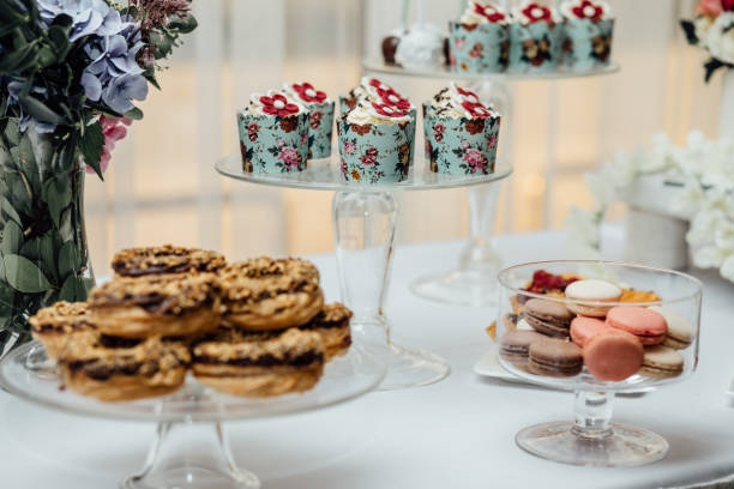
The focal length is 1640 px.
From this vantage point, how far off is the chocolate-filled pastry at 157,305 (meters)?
1.129m, roughly.

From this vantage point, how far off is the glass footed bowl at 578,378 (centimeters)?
122.9cm, roughly.

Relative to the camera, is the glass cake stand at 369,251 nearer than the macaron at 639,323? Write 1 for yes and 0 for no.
0

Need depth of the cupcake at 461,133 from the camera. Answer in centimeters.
145.2cm or so.

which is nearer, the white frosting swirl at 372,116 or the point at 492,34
The white frosting swirl at 372,116 is nearer.

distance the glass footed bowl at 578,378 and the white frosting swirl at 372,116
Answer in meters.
Straight line: 0.326m.

